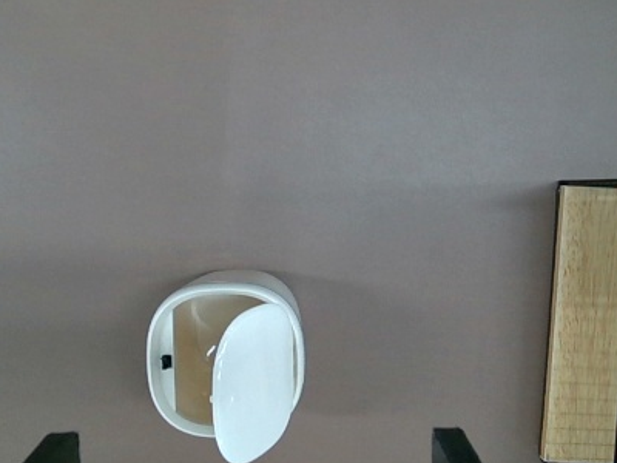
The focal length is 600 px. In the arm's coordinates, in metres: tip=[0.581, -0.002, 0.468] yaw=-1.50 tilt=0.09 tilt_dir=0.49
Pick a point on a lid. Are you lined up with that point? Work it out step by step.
Lid: at (258, 381)
Where the gripper would land: (309, 249)
Gap right in the picture ≈ -0.041 m
Gap up in the picture ≈ -0.095 m
Picture right, in the arm's axes = (cos(yaw), sin(yaw)) = (cos(-1.50), sin(-1.50)) = (0.071, -0.997)
Picture up, in the arm's axes = (-sin(yaw), cos(yaw)) = (0.997, 0.071)
Move = gap right × picture right + gap up × picture up = -0.041 × (0.071, -0.997) + (-0.095) × (0.997, 0.071) = (-0.098, 0.034) m
Target = tip + move = (0.581, -0.002) + (-0.098, 0.034) = (0.483, 0.032) m
Distance to move = √((-0.098)² + 0.034²) = 0.104 m
Lined up (within 0.02 m)? 0.104 ≥ 0.02, so no
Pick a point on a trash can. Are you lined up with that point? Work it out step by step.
Trash can: at (185, 366)
Where the gripper would land: (309, 249)
Gap right in the picture ≈ -0.104 m
Gap up in the picture ≈ -0.086 m
Picture right, in the arm's axes = (cos(yaw), sin(yaw)) = (cos(-1.50), sin(-1.50)) = (0.071, -0.997)
Picture up, in the arm's axes = (-sin(yaw), cos(yaw)) = (0.997, 0.071)
Move = gap right × picture right + gap up × picture up = -0.104 × (0.071, -0.997) + (-0.086) × (0.997, 0.071) = (-0.093, 0.098) m
Target = tip + move = (0.581, -0.002) + (-0.093, 0.098) = (0.488, 0.096) m
Distance to move = √((-0.093)² + 0.098²) = 0.135 m
Lined up (within 0.02 m)? 0.135 ≥ 0.02, so no
